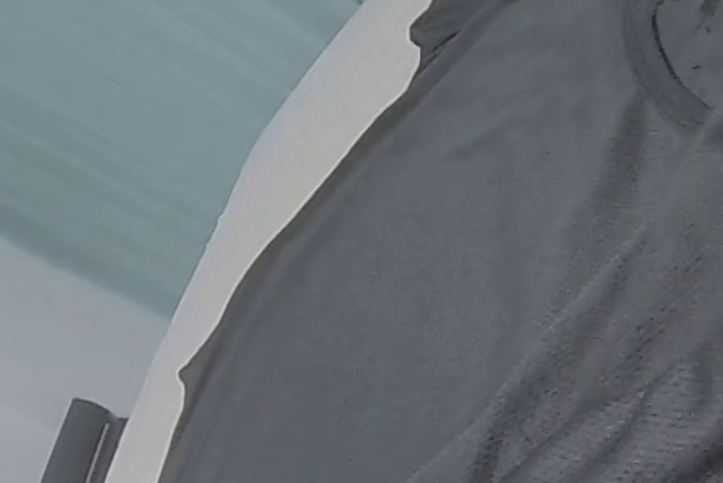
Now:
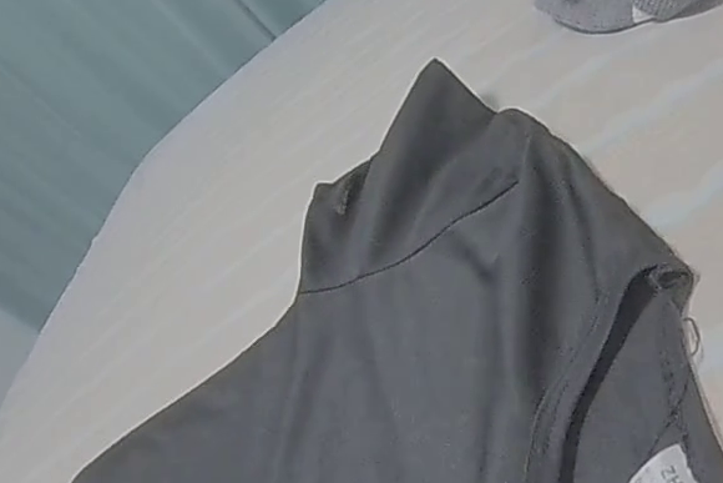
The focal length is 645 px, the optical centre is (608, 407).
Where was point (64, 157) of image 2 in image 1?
[182, 157]
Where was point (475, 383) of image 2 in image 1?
[557, 124]
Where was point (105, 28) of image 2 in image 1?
[200, 27]
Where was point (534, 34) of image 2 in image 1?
out of view
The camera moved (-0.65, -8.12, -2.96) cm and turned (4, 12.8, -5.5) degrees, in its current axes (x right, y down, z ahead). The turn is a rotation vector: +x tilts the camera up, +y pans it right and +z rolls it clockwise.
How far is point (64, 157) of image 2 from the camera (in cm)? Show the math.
Same point in image 1: (182, 157)
Lens distortion: too large to triangulate
Depth by eye ~ 154.0 cm
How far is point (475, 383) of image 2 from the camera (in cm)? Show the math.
Same point in image 1: (557, 124)
Lens distortion: too large to triangulate
Depth by eye ~ 25.0 cm
